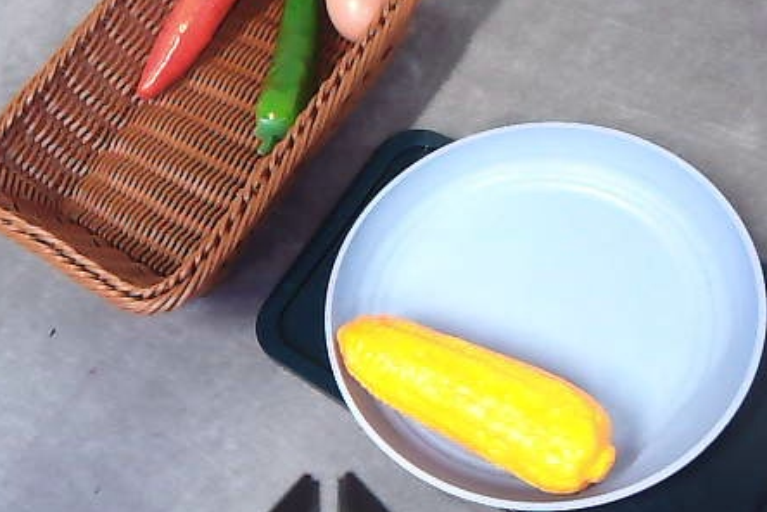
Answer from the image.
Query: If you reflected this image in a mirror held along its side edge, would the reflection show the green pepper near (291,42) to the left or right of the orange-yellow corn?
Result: right
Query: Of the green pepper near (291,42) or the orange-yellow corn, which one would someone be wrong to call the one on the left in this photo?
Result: the orange-yellow corn
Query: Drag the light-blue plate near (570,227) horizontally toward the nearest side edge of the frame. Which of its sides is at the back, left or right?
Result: left
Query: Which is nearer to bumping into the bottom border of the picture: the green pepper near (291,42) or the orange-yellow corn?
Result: the orange-yellow corn
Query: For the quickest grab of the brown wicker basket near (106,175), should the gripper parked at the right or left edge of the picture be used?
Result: left
